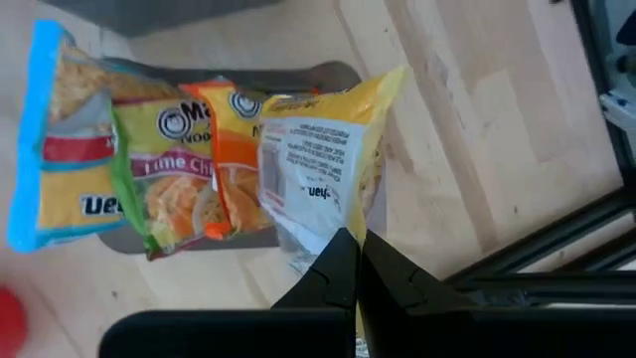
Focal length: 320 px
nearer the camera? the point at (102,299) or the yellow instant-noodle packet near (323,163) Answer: Pretty sure it's the yellow instant-noodle packet near (323,163).
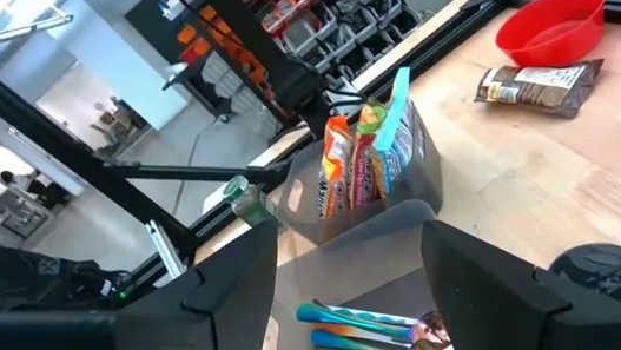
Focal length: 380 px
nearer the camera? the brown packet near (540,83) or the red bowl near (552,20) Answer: Pretty sure it's the brown packet.
